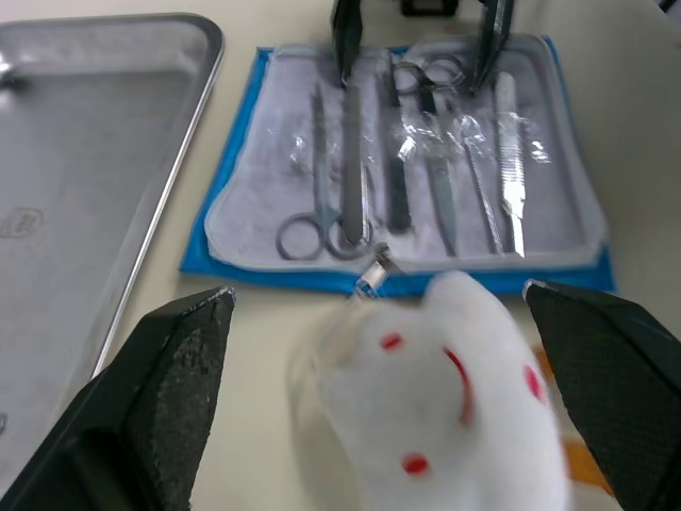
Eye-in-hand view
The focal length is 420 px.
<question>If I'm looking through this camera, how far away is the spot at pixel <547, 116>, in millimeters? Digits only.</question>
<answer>224</answer>
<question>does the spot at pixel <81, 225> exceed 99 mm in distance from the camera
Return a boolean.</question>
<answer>true</answer>
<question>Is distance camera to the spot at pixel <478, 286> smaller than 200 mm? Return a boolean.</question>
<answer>true</answer>
